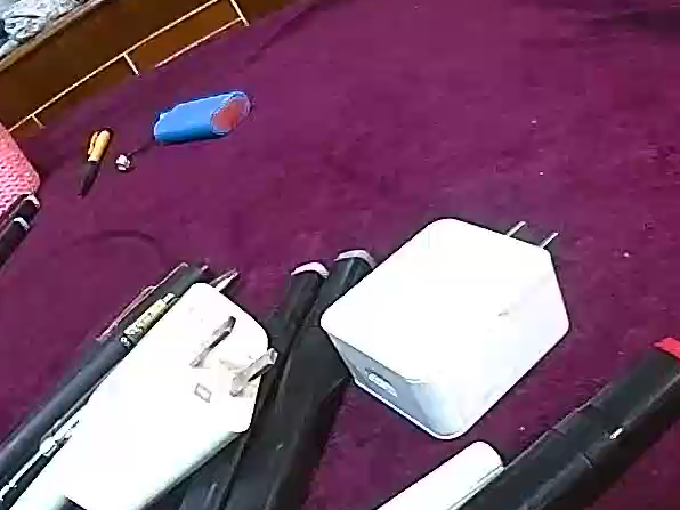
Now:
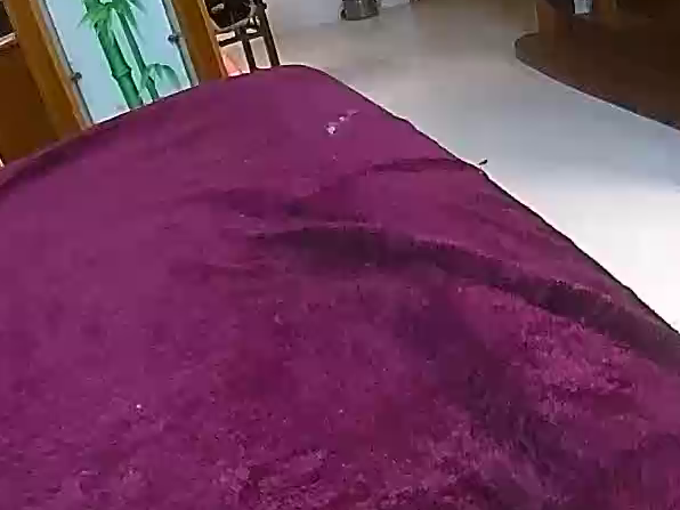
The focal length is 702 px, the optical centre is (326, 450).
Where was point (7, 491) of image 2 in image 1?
[418, 184]
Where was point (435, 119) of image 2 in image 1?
hidden
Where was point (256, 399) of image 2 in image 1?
[642, 111]
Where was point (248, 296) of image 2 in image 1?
[604, 55]
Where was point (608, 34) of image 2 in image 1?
out of view
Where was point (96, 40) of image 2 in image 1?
out of view
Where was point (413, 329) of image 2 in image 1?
out of view
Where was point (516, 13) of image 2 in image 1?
out of view
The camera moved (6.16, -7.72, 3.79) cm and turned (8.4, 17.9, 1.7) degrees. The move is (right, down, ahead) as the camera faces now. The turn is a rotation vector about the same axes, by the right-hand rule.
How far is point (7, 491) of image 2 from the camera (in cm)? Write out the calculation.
In image 1: (418, 184)
Lens distortion: too large to triangulate
Depth by eye ≈ 22.5 cm
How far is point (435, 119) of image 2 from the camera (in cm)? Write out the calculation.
In image 1: hidden, so can't triangulate
Depth by eye ≈ 232.3 cm
